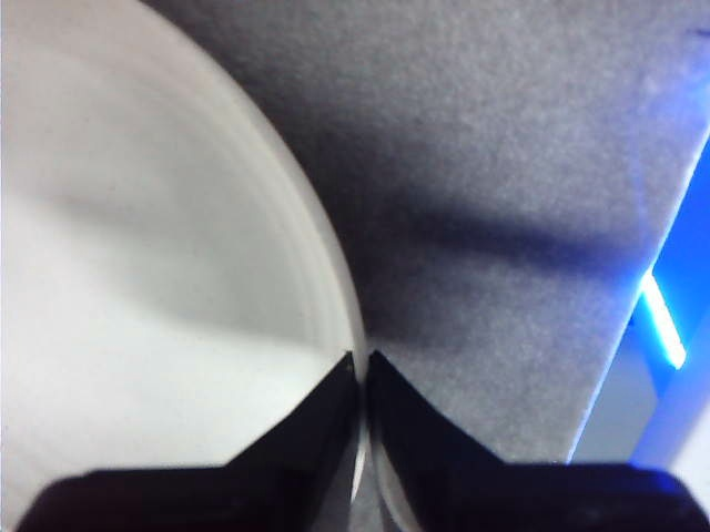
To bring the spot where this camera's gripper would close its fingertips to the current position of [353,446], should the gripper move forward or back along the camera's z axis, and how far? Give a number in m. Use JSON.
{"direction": "back", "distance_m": 0.023}

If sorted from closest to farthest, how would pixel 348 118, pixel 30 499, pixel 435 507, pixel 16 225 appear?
1. pixel 435 507
2. pixel 348 118
3. pixel 16 225
4. pixel 30 499

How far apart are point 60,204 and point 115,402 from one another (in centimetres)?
6.8

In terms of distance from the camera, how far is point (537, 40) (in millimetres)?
114

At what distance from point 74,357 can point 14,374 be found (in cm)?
2.7

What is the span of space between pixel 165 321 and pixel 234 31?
0.086 metres

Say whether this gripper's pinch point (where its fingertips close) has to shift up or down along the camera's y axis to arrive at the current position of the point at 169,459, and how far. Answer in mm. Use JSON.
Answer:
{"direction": "down", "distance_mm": 39}

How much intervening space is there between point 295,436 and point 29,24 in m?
0.125

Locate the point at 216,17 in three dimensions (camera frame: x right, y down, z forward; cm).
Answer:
(-3.7, -6.3, 12.8)

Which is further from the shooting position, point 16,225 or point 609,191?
point 16,225

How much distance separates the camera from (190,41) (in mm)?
128

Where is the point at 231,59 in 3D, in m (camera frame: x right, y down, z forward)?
(-0.034, -0.054, 0.131)

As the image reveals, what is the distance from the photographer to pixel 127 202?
14.4 centimetres

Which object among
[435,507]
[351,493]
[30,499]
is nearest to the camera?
[435,507]

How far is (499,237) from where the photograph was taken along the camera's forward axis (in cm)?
13.2

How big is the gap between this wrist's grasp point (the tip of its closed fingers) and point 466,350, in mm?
33

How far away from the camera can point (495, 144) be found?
12.4cm

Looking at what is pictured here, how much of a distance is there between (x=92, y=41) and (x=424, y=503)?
132 millimetres

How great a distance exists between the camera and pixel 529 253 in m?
0.132

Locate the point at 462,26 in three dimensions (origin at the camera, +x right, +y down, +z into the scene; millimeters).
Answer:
(23, -56, 117)

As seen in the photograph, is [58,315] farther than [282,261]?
Yes

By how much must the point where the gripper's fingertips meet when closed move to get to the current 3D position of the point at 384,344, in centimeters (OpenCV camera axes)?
(0.6, -0.3, 1.9)

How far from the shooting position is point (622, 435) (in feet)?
0.485

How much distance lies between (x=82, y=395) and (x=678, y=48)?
0.646 ft

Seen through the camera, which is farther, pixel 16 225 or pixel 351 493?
pixel 16 225

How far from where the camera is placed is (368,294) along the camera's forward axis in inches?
5.78

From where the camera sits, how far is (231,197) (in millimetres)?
136
